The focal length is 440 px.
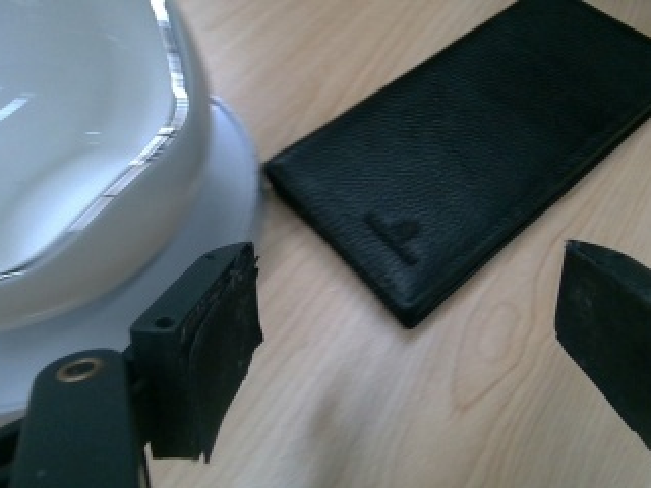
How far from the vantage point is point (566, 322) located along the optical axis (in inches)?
3.65

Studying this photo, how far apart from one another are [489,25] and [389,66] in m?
0.054

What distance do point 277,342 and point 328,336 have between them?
19mm

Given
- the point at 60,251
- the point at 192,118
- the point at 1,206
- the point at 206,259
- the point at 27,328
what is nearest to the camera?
the point at 206,259

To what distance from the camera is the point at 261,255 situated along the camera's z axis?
0.619ft

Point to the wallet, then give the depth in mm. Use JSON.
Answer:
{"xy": [479, 153], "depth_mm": 180}

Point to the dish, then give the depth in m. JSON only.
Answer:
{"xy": [41, 153], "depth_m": 0.200}

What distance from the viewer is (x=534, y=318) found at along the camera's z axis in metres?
0.160

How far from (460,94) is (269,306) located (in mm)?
127

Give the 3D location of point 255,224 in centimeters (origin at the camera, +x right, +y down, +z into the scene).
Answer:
(-2.9, -0.8, 18.7)

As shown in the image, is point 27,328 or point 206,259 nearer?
point 206,259

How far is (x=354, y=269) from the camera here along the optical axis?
16.9 centimetres

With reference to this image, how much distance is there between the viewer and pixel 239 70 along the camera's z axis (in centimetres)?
25.0

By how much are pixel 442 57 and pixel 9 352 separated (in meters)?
0.217

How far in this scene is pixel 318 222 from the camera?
0.582 feet

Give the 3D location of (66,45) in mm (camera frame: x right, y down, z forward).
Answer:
(-104, -80, 185)

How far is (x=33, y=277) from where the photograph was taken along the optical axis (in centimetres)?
11.5

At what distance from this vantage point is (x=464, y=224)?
0.166 meters

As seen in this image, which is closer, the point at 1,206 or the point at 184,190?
the point at 184,190
